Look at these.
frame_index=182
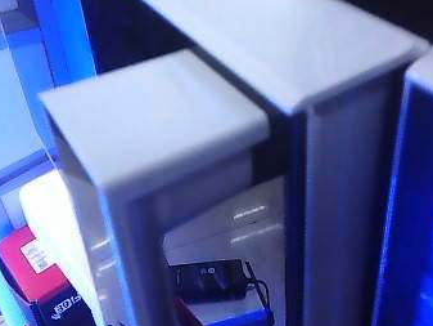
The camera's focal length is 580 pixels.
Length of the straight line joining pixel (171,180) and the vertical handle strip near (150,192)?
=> It's about 0.5 cm.
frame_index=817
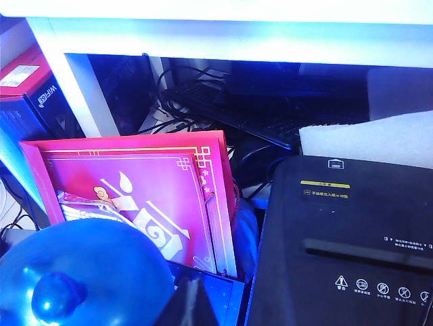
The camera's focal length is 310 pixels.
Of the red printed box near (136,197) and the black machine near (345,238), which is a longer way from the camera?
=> It would be the red printed box.
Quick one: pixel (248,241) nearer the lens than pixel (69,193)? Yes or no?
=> yes
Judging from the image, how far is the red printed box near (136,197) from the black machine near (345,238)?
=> Roughly 35.0 cm in a straight line.
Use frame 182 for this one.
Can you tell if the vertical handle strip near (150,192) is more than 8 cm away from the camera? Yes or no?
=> yes
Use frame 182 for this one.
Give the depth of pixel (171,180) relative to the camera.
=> The depth is 10.9 cm.
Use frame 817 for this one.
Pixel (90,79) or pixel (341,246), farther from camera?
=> It would be pixel (90,79).
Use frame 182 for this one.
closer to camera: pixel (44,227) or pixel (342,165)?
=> Pixel (342,165) sits closer.
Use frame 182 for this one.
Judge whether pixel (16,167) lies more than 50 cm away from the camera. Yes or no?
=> yes
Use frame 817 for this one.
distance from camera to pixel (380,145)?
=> Pixel (380,145) sits about 47.3 cm away.
